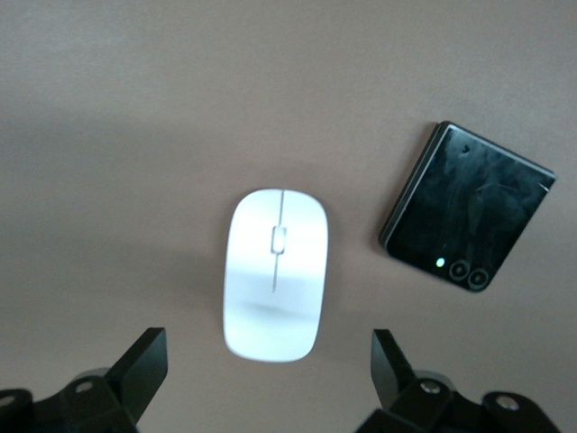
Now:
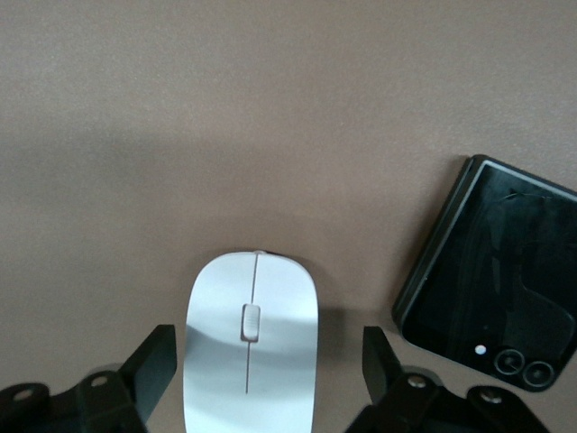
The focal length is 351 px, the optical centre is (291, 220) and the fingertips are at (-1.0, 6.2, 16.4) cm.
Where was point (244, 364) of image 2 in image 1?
[272, 270]
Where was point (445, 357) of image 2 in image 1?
[416, 267]
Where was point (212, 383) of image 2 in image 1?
[247, 285]
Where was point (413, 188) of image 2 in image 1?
[397, 144]
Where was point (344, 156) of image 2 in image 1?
[348, 119]
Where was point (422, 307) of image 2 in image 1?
[401, 230]
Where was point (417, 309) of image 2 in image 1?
[398, 232]
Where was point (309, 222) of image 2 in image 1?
[319, 168]
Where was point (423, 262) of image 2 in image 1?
[403, 198]
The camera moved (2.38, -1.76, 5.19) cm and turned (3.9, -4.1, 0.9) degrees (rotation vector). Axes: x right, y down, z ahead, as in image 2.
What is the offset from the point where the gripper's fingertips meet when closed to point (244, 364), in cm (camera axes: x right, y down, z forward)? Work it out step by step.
In image 1: (272, 270)
Lens distortion: small
With the camera's turn undone = (272, 270) rotated by (-3.9, 4.1, -0.9) degrees = (298, 295)
Parallax in y = 295 - 364 = -69 px
Pixels from centre = 295 - 220 = 75 px
Depth = (focal length * move down - pixels from centre * move ahead) / parallax = (351 * (-1.76) - 75 * 5.19) / (-69) = (-617.76 - 389.25) / (-69) = -1007.01 / (-69) = 14.6 cm
Right of the camera = (x - centre x) * depth / focal length = (244 - 291) * 14.6 / 351 = -2.0 cm
Down from the camera = (y - centre y) * depth / focal length = (364 - 220) * 14.6 / 351 = 6.0 cm
From the fingertips = (right, down, depth) - fingertips = (-2.0, 6.0, 14.6) - (-1.0, 6.2, 16.4) = (-1.0, -0.2, -1.8) cm
Between the fingers? yes
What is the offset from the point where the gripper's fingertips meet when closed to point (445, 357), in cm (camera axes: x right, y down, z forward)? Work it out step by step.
In image 1: (416, 267)
Lens distortion: small
With the camera's turn undone = (416, 267) rotated by (-3.9, 4.1, -0.9) degrees = (448, 291)
Parallax in y = 291 - 357 = -66 px
Pixels from centre = 291 - 220 = 71 px
Depth = (focal length * move down - pixels from centre * move ahead) / parallax = (351 * (-1.76) - 71 * 5.19) / (-66) = (-617.76 - 368.49) / (-66) = -986.25 / (-66) = 14.9 cm
Right of the camera = (x - centre x) * depth / focal length = (445 - 291) * 14.9 / 351 = 6.5 cm
Down from the camera = (y - centre y) * depth / focal length = (357 - 220) * 14.9 / 351 = 5.8 cm
From the fingertips = (right, down, depth) - fingertips = (6.5, 5.8, 14.9) - (-1.0, 6.2, 16.4) = (7.5, -0.4, -1.5) cm
Between the fingers? no
